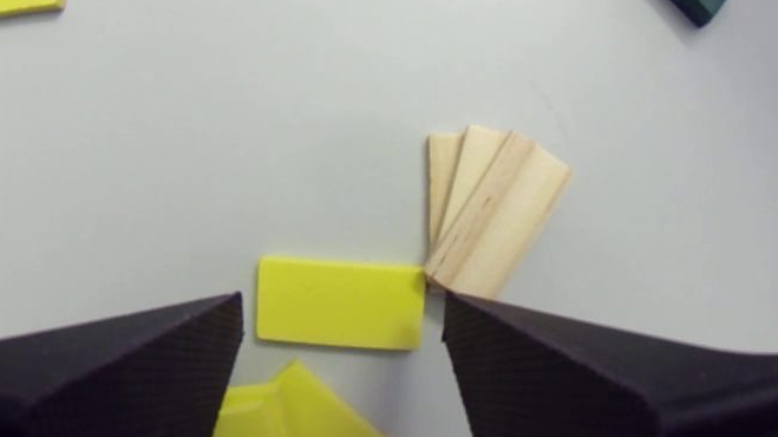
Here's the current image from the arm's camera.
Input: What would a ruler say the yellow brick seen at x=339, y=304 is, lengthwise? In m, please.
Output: 0.042 meters.
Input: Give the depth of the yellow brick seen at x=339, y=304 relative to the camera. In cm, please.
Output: 13.2 centimeters.
